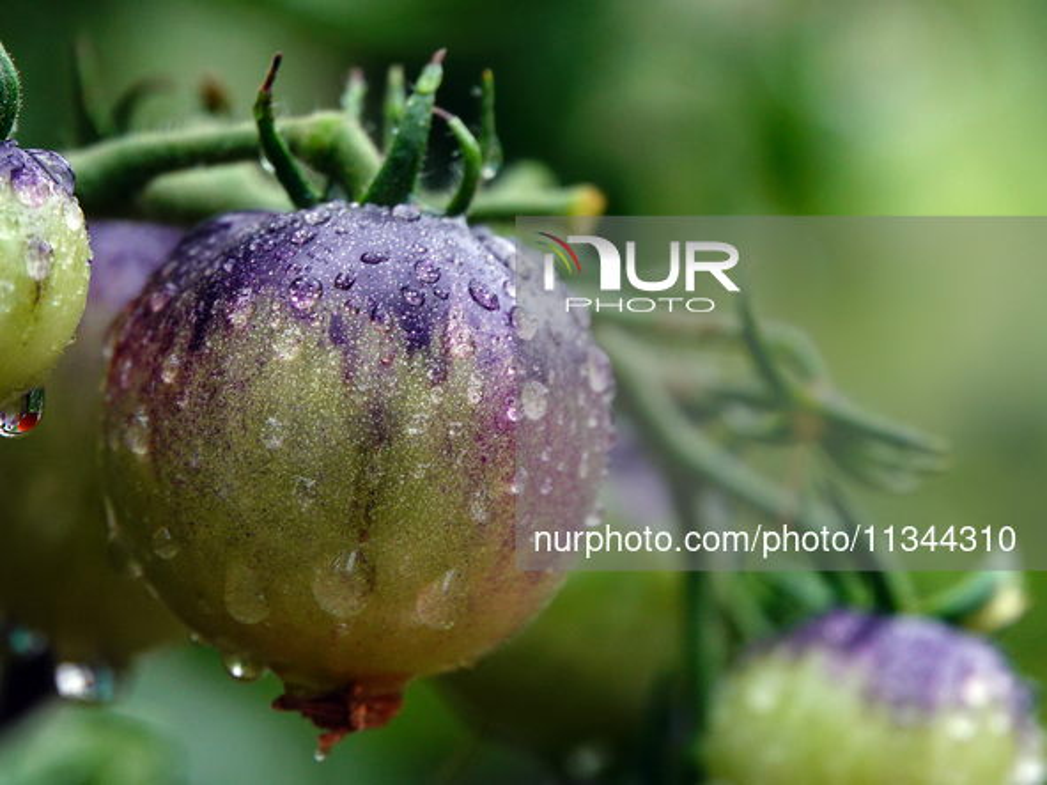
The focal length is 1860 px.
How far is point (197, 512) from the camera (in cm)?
10.8
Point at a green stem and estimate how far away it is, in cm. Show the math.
Position in the image: (211, 147)
Endpoints: (73, 169), (367, 140)
Size in pixels = √((367 − 73)² + (169 − 140)²) = 295 px
Actual size ≈ 1.9 cm
Depth = focal length × actual size / size in pixels = 1860 × 1.9 / 295 = 12.0 cm
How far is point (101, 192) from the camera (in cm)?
12.0
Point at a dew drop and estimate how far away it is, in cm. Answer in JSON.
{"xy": [342, 585], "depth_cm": 10.7}
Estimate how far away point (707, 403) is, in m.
0.169
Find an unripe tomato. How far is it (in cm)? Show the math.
Position in the image: (344, 449)
Endpoints: (312, 209), (381, 720)
Size in pixels = √((381 − 312)² + (720 − 209)²) = 516 px
Actual size ≈ 3.0 cm
Depth = focal length × actual size / size in pixels = 1860 × 3.0 / 516 = 10.8 cm
